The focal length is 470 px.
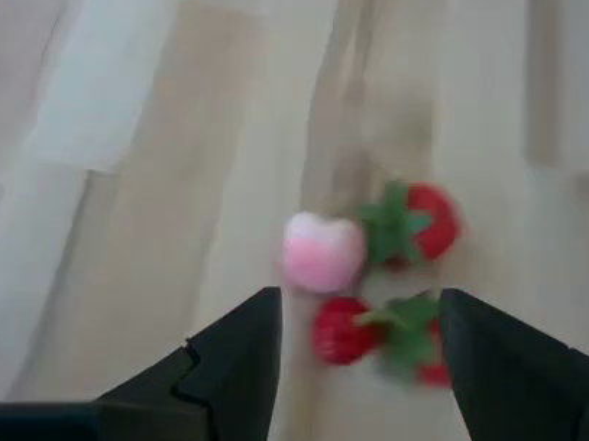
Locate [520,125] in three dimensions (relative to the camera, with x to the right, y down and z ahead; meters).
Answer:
(0.111, -0.047, 0.225)

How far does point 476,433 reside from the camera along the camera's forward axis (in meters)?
0.085

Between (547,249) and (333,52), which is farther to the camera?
(333,52)

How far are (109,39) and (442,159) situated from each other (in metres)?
0.166

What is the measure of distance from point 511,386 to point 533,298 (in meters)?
0.142

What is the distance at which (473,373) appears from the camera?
0.280 feet

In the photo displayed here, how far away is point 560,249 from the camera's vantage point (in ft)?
0.673

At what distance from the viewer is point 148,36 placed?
226 millimetres

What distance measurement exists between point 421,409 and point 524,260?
0.080 metres

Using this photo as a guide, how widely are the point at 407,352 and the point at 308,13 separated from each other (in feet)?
0.563

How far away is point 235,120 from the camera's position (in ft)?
0.705

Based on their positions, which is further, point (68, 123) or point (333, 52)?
point (333, 52)

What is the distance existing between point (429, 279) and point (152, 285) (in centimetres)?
11.4

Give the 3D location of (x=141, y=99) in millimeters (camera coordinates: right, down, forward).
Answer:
(-69, -55, 215)

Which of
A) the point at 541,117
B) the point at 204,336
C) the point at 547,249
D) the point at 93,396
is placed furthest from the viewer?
the point at 541,117

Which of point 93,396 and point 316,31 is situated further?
point 316,31

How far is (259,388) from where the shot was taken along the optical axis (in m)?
0.082

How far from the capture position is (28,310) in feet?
0.600

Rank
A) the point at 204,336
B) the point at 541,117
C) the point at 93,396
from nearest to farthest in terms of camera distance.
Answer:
the point at 204,336, the point at 93,396, the point at 541,117

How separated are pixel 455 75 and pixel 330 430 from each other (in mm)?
175

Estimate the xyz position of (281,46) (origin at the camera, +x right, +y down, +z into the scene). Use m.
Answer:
(-0.006, -0.085, 0.230)

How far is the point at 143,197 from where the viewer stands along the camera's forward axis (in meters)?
0.200

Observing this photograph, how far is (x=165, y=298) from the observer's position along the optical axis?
7.38 inches
